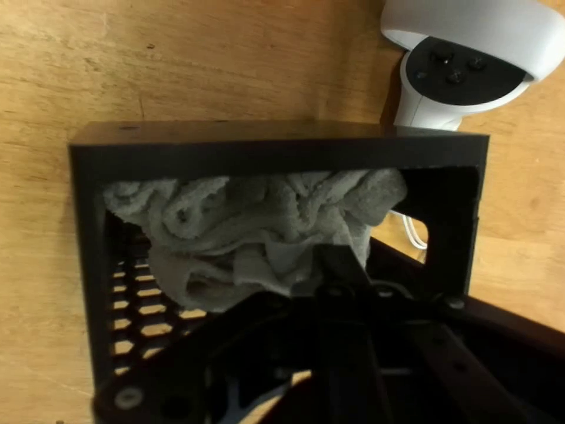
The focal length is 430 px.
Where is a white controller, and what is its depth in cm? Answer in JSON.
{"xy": [485, 46], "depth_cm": 19.3}
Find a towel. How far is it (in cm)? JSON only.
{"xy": [234, 228], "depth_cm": 17.1}
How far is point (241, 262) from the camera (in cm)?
17.1
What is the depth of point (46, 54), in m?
0.215
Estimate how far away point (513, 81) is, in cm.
23.7
